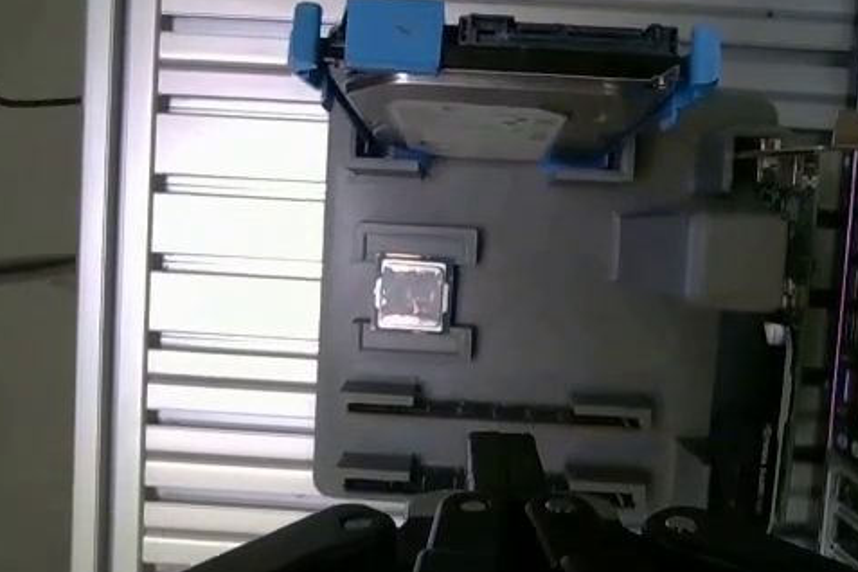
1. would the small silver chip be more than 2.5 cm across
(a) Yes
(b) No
a
